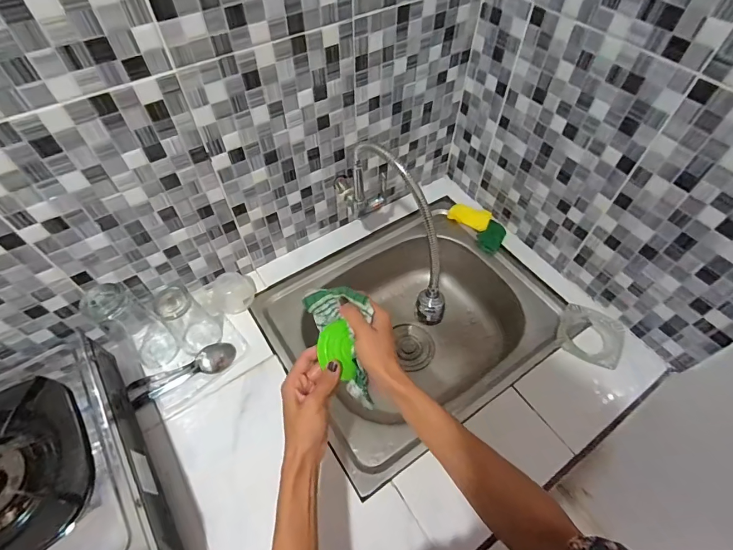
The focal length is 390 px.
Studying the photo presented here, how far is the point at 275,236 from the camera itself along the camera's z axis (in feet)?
2.46

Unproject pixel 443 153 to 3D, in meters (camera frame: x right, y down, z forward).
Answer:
(0.176, -0.280, 0.890)

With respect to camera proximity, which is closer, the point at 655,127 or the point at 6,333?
the point at 655,127

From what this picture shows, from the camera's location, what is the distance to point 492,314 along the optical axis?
81.6 cm

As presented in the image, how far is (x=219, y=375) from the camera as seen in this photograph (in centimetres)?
64.7

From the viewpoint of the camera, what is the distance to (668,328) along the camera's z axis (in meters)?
0.63

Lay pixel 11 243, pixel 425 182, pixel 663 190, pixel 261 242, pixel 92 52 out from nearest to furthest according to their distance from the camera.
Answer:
pixel 92 52
pixel 11 243
pixel 663 190
pixel 261 242
pixel 425 182

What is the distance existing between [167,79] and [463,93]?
532 mm

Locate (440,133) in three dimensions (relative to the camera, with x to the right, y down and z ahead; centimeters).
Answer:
(15.6, -29.8, 81.6)

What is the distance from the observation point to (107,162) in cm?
48.3

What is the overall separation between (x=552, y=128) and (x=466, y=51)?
211 millimetres

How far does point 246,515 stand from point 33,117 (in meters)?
0.55

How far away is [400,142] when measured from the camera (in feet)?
2.50

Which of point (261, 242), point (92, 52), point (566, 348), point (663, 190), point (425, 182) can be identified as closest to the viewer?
point (92, 52)

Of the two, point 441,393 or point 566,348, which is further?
point 441,393

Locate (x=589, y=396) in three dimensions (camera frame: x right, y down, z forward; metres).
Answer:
(0.358, 0.195, 0.621)

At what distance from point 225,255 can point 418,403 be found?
0.45 meters

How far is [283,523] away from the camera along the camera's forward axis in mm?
373

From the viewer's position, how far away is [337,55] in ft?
1.83

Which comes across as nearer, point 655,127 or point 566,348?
point 655,127

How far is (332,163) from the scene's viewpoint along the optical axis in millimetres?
698

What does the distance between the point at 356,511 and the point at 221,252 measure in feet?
1.55

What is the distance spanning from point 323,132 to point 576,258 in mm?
510
